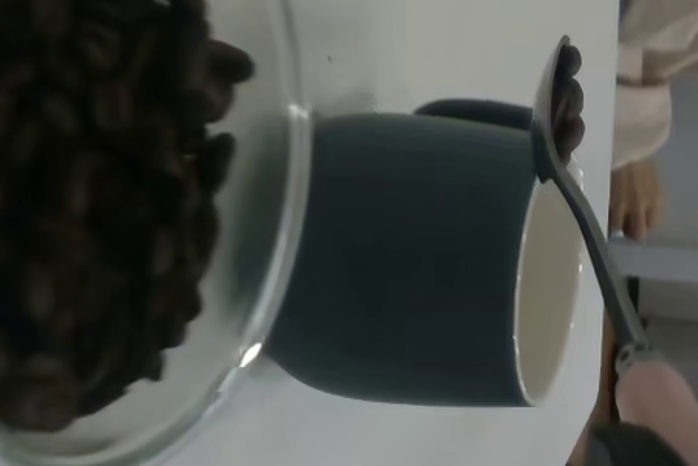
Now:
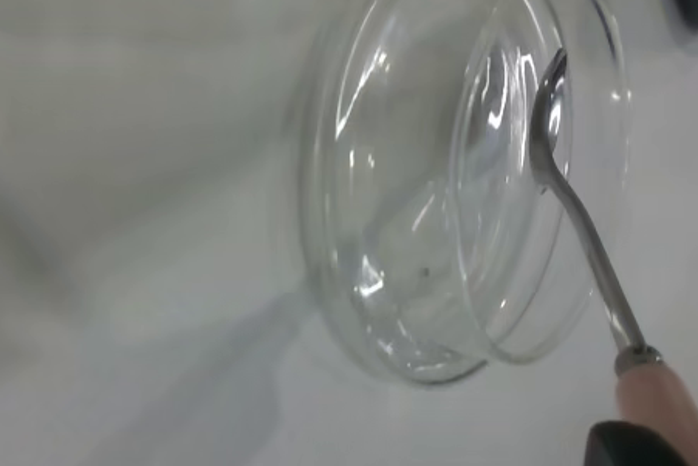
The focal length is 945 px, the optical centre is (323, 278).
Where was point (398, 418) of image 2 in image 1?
out of view
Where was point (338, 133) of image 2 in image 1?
out of view
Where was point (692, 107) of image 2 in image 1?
[284, 423]
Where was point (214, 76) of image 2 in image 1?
out of view
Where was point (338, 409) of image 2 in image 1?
out of view
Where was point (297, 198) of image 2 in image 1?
out of view
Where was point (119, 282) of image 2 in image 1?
out of view
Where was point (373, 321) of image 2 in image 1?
out of view
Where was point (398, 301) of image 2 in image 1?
out of view
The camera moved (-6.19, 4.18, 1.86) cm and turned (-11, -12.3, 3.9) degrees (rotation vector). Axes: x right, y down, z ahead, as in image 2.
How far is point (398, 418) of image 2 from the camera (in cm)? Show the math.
Same point in image 1: out of view, so can't triangulate
Depth ≈ 20.4 cm
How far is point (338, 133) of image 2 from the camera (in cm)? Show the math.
Same point in image 1: out of view, so can't triangulate
Depth ≈ 17.1 cm
